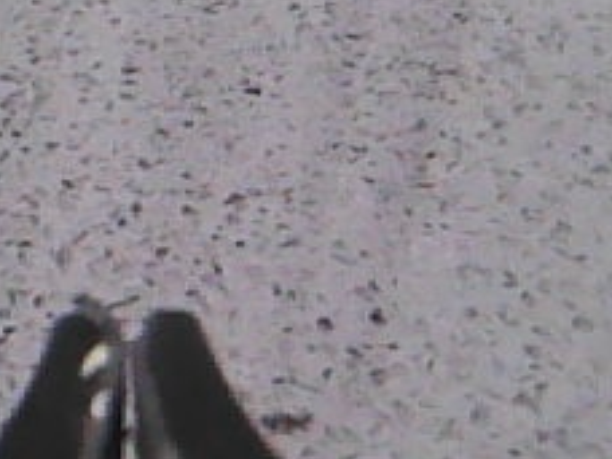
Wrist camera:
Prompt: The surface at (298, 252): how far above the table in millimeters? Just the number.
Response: 0

